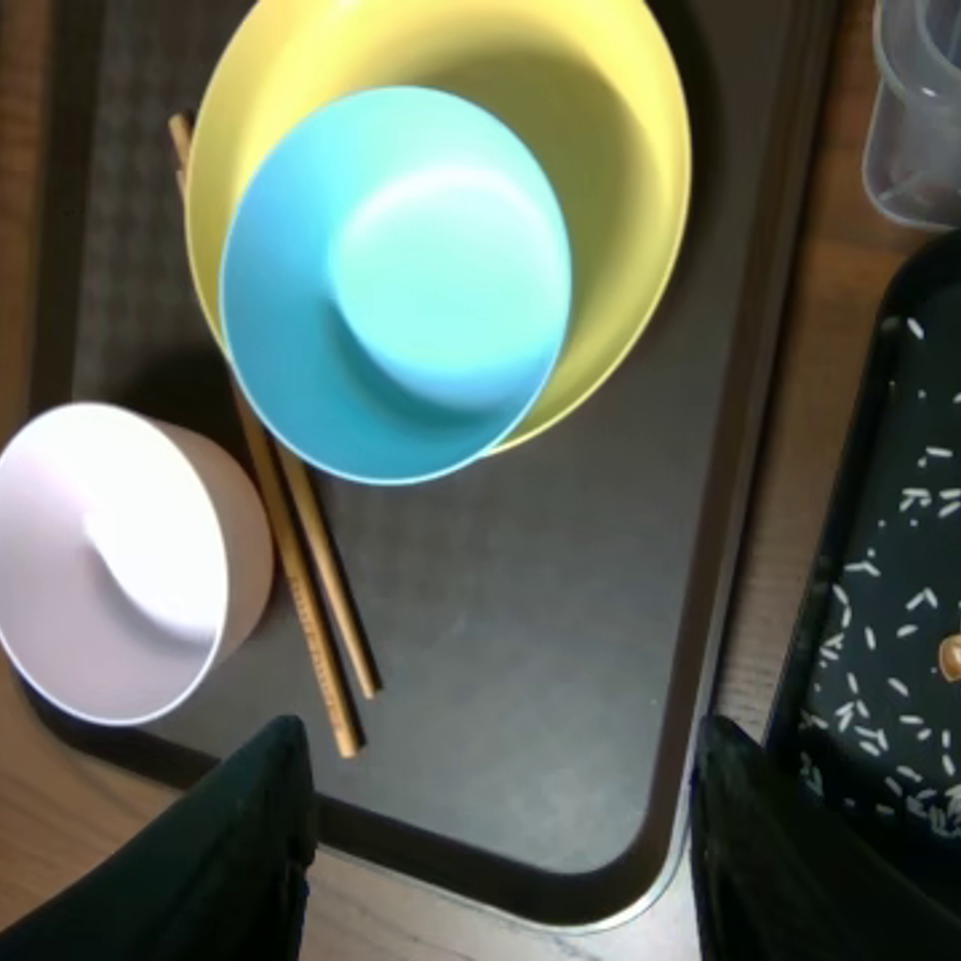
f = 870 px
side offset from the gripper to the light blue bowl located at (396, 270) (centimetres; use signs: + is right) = -3.6
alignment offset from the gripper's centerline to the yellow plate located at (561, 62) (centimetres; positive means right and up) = (2.2, 7.7)
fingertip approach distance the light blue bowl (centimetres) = 24.0
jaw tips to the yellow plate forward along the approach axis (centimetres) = 24.8
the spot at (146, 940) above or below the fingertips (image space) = below
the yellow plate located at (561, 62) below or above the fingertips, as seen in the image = above
